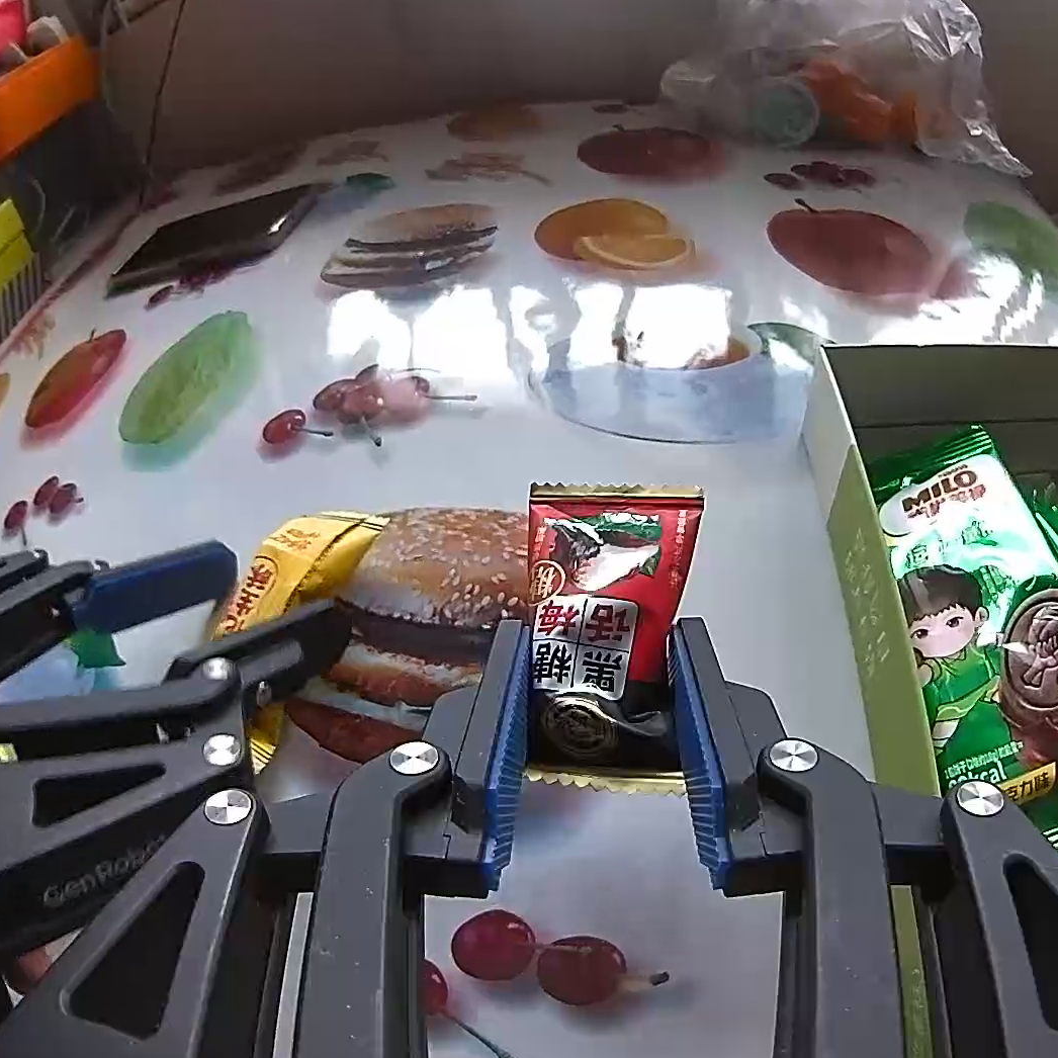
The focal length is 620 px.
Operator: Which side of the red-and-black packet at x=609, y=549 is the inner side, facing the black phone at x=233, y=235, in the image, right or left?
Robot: Left.
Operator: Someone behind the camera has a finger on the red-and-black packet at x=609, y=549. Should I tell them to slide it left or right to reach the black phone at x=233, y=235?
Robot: Left.
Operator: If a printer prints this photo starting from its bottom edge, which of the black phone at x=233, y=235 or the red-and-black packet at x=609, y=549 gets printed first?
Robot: The red-and-black packet.
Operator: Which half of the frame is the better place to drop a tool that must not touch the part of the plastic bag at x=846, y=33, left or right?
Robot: Left.
